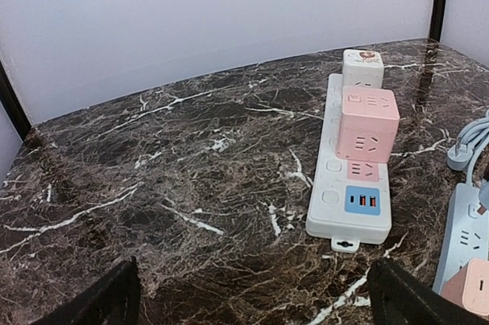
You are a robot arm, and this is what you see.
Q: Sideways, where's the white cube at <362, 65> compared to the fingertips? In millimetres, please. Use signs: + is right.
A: +145
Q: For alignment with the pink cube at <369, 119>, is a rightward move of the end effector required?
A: yes
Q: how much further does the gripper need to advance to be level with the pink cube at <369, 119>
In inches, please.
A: 6.7
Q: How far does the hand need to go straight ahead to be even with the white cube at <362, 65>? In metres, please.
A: 0.287
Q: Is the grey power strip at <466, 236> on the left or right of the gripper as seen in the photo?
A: right
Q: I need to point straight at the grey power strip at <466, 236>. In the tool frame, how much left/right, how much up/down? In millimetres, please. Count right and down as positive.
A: [+194, +76]
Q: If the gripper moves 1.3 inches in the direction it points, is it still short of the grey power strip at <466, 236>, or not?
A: yes
